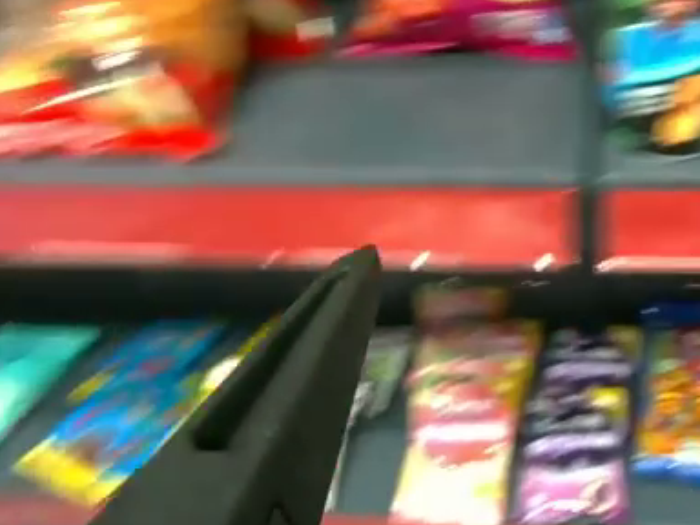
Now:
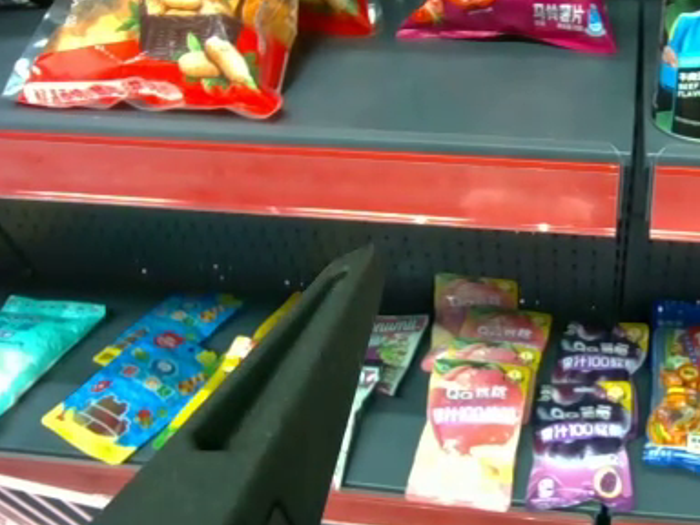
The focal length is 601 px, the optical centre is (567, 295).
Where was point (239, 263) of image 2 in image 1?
[222, 282]
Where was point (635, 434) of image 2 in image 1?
[627, 444]
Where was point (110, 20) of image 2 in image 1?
[35, 59]
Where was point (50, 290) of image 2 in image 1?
[41, 316]
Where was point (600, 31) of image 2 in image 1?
[559, 37]
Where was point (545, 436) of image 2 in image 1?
[536, 449]
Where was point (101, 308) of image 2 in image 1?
[90, 333]
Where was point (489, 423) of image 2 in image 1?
[478, 438]
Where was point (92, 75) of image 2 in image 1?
[19, 119]
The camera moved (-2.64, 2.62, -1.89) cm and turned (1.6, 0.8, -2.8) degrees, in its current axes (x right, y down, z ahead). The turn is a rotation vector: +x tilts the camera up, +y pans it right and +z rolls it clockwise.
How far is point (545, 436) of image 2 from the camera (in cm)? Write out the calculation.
Same point in image 1: (536, 449)
Lens distortion: small
Corrected for the turn = (536, 449) rotated by (-1.6, -0.8, 2.8) degrees = (519, 465)
Disparity in y = 465 - 436 = 29 px
Pixels from centre = 465 - 295 = 170 px
Depth = (focal length * move down - pixels from centre * move ahead) / disparity = (601 * 2.62 - 170 * (-1.89)) / 29 = (1574.62 - (-321.3)) / 29 = 1895.92 / 29 = 65.4 cm
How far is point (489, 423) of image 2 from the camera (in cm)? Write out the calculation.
Same point in image 1: (478, 438)
Lens distortion: small
Corrected for the turn = (478, 438) rotated by (-1.6, -0.8, 2.8) degrees = (461, 451)
Disparity in x = 461 - 489 = -28 px
Pixels from centre = 461 - 567 = -106 px
Depth = (focal length * move right - pixels from centre * move ahead) / disparity = (601 * (-2.64) - (-106) * (-1.89)) / (-28) = (-1586.64 - 200.34) / (-28) = -1786.98 / (-28) = 63.8 cm
